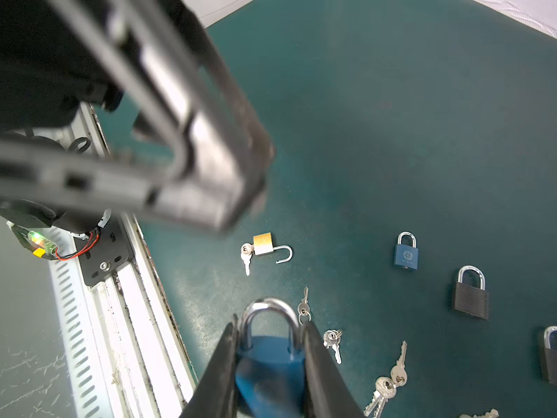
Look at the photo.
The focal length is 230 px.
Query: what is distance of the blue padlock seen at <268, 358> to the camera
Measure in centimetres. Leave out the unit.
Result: 7.9
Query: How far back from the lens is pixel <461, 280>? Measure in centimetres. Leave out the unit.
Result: 27.5
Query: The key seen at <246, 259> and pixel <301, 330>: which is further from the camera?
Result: key seen at <246, 259>
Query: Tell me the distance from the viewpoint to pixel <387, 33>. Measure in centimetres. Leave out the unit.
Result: 44.5
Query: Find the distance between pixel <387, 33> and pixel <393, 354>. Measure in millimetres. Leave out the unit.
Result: 502
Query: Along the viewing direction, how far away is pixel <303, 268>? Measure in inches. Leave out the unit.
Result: 12.0
